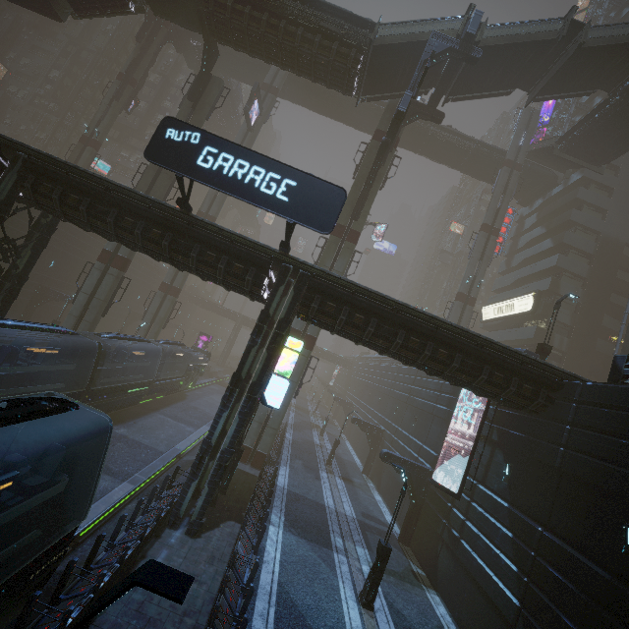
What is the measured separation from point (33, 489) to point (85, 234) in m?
37.5

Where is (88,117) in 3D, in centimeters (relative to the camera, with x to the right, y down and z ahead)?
(-4034, -3524, 5625)

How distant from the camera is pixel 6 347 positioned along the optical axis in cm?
1272

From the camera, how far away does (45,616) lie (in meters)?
7.70

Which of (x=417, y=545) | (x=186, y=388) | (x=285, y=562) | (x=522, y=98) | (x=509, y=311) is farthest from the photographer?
(x=522, y=98)

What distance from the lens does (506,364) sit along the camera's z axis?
1370cm

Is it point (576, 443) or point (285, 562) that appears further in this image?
point (285, 562)

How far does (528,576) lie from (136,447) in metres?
21.6

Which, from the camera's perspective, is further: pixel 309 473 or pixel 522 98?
pixel 522 98

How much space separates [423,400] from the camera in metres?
27.0

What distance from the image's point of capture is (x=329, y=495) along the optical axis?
22984mm

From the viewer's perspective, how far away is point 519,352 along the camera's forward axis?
13.0 meters

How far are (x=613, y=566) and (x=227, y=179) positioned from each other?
1805 centimetres

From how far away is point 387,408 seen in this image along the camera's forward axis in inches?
1394

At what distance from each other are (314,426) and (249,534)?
3345 centimetres

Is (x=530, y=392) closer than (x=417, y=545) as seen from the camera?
Yes

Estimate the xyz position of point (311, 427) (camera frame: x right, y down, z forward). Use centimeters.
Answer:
(-49, 1598, 4466)

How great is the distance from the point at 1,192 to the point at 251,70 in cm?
3967

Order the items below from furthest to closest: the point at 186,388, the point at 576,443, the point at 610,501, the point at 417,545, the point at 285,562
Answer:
the point at 186,388 > the point at 417,545 > the point at 285,562 > the point at 576,443 > the point at 610,501

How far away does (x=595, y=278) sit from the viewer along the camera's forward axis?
117 ft

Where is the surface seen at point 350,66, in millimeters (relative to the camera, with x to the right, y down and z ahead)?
(2481, -17162, 21750)

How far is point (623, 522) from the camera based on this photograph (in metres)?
9.83

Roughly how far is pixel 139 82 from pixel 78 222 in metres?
34.9
